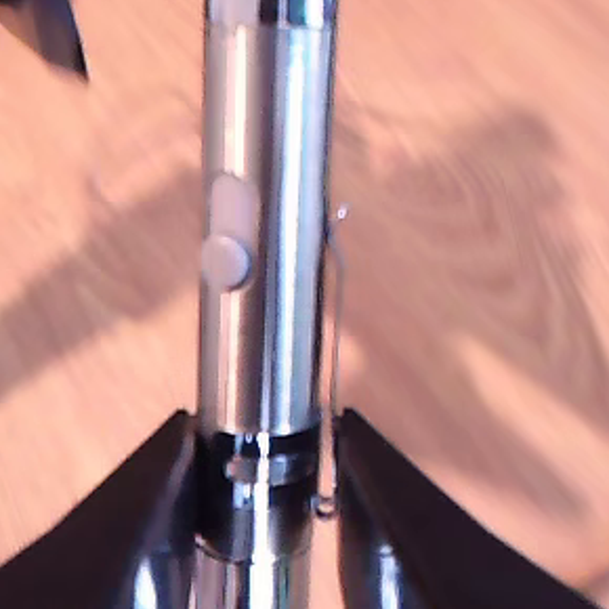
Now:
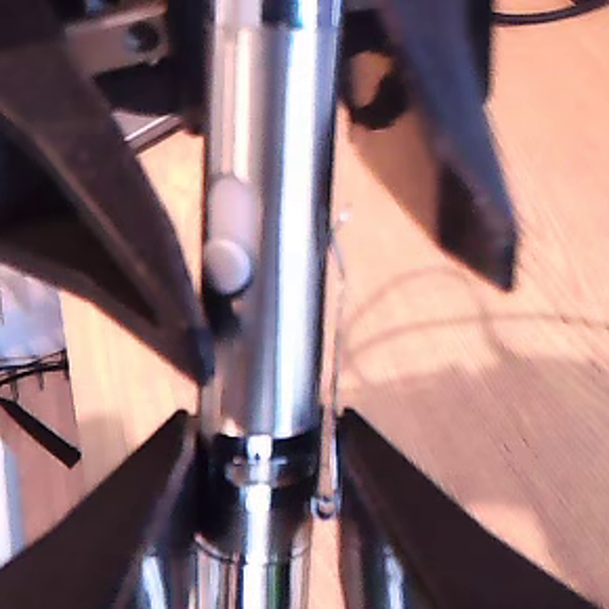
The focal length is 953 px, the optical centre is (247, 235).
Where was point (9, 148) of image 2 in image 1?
moved
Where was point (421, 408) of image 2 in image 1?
hidden
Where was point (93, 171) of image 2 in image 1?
moved
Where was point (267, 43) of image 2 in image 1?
moved
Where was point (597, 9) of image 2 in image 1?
out of view
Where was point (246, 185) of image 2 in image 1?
moved
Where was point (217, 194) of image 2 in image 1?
moved
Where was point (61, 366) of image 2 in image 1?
out of view
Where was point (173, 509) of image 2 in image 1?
on the gripper
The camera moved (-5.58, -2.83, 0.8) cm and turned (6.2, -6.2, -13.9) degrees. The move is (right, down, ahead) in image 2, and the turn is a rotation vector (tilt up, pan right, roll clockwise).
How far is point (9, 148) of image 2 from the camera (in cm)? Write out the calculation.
Same point in image 1: it moved, so can't triangulate
Depth ≈ 16.6 cm
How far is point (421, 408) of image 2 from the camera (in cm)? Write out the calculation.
Same point in image 1: hidden, so can't triangulate
Depth ≈ 48.7 cm
